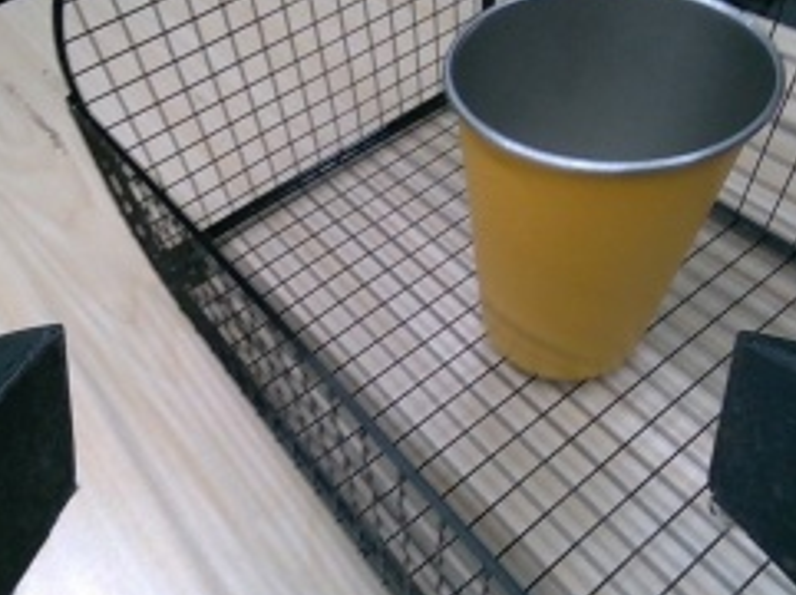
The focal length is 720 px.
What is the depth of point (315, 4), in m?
0.454
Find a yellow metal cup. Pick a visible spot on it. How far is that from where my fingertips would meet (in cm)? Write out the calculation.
Where the fingertips would meet: at (376, 342), depth: about 11.2 cm
Yellow metal cup: at (609, 183), depth: about 17.0 cm
Forward = object depth - fingertip depth = 17.0 - 11.2 = 5.8 cm
Right of the fingertips: about 6.0 cm
Down from the fingertips: about -3.4 cm
Total distance = sqrt(forward^2 + right^2 + down^2) = sqrt(5.8^2 + 6.0^2 + (-3.4)^2) = 9.0 cm
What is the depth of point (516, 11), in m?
0.217
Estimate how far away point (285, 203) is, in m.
0.347
